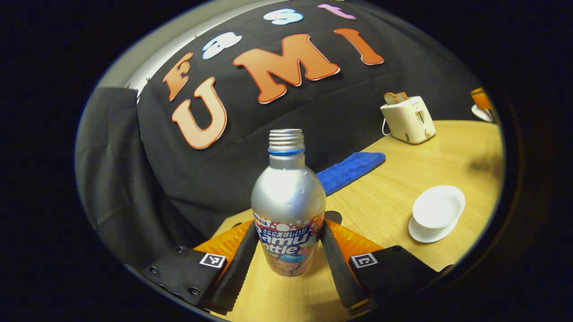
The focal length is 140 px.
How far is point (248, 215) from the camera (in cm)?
53.0
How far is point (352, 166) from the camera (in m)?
0.419
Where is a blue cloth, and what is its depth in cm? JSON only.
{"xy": [337, 177], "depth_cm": 39.7}
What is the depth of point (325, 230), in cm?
11.3
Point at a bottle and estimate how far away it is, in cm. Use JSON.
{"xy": [287, 197], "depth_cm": 8.9}
